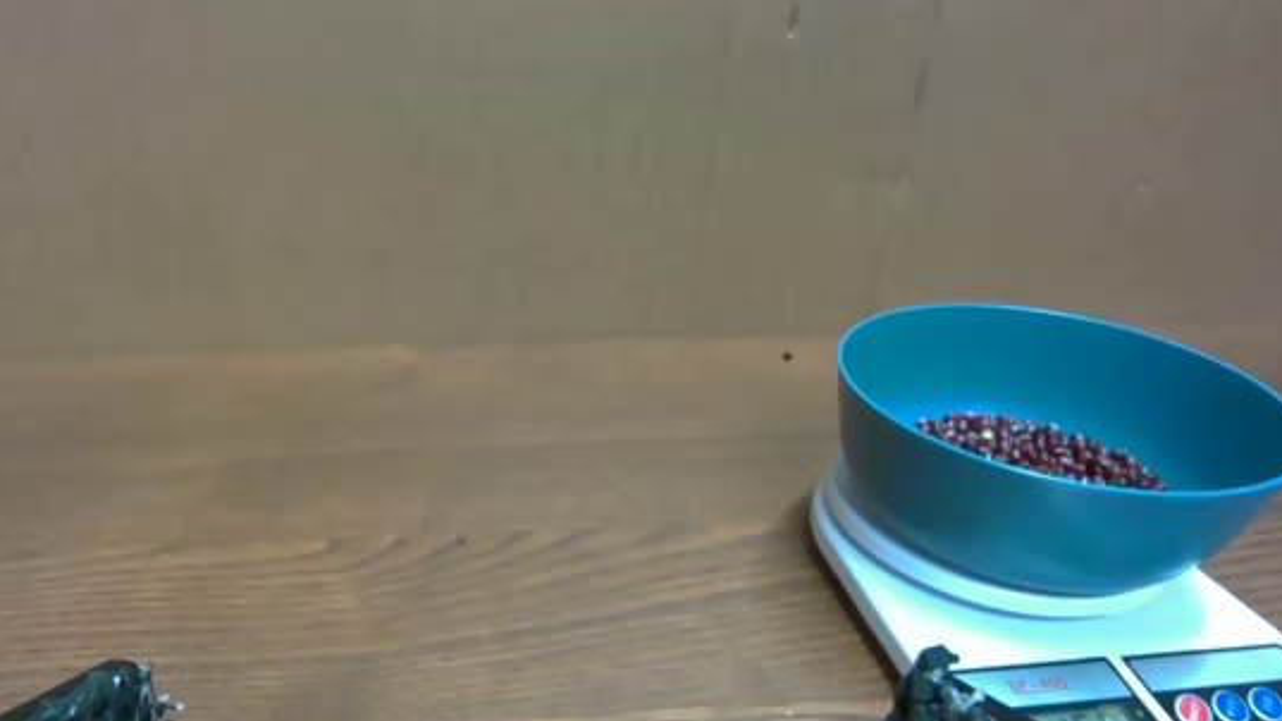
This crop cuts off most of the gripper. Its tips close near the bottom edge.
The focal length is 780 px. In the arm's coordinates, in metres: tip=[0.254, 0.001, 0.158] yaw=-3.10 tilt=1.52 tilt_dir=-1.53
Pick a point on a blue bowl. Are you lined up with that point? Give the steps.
Blue bowl: pixel (1054, 535)
Where the gripper would land, going straight down: below the picture
Gap right in the picture ≈ 0.186 m
Gap up in the picture ≈ 0.153 m
Picture right, in the arm's axes = (cos(yaw), sin(yaw)) = (cos(-3.10), sin(-3.10)) = (-0.999, -0.042)
Picture up, in the arm's axes = (-sin(yaw), cos(yaw)) = (0.042, -0.999)
Move = gap right * picture right + gap up * picture up = 0.186 * (-0.999, -0.042) + 0.153 * (0.042, -0.999) = (-0.179, -0.161) m
Goal = tip + move = (0.254, 0.001) + (-0.179, -0.161) = (0.075, -0.160) m
Length of the move = sqrt((-0.179)^2 + (-0.161)^2) = 0.241 m
Lined up (within 0.02 m)? 0.241 >= 0.02, so no
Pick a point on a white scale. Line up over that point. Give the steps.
White scale: pixel (1149, 669)
Where the gripper would land, going straight down: below the picture
Gap right in the picture ≈ 0.236 m
Gap up in the picture ≈ 0.145 m
Picture right, in the arm's axes = (cos(yaw), sin(yaw)) = (cos(-3.10), sin(-3.10)) = (-0.999, -0.042)
Picture up, in the arm's axes = (-sin(yaw), cos(yaw)) = (0.042, -0.999)
Move = gap right * picture right + gap up * picture up = 0.236 * (-0.999, -0.042) + 0.145 * (0.042, -0.999) = (-0.230, -0.155) m
Goal = tip + move = (0.254, 0.001) + (-0.230, -0.155) = (0.024, -0.154) m
Length of the move = sqrt((-0.230)^2 + (-0.155)^2) = 0.277 m
Lined up already (within 0.02 m)? 0.277 >= 0.02, so no
